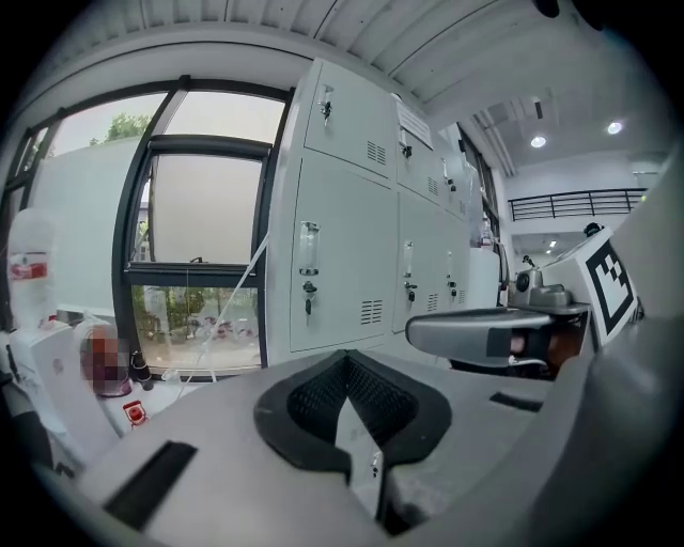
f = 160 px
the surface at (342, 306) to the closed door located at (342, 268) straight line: 8.6 centimetres
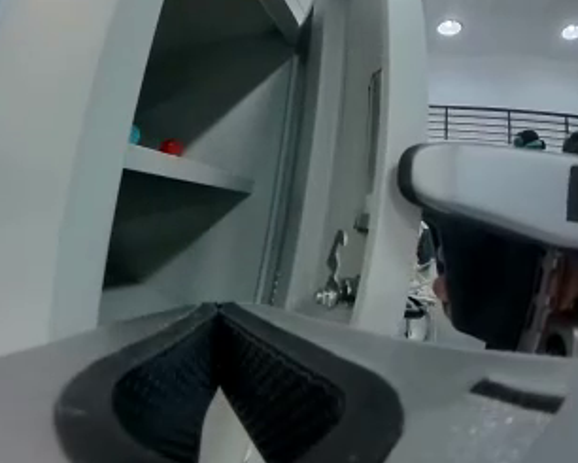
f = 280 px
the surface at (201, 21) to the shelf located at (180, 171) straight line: 26.6 centimetres
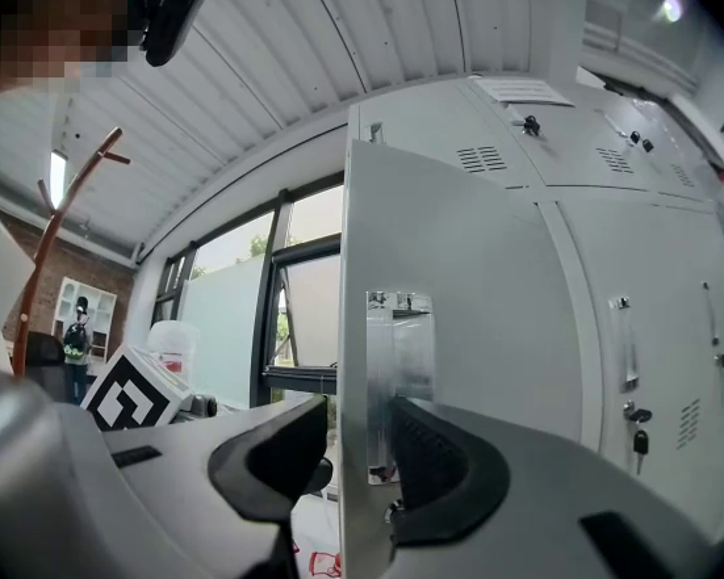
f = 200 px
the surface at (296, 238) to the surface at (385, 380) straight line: 156.2 centimetres
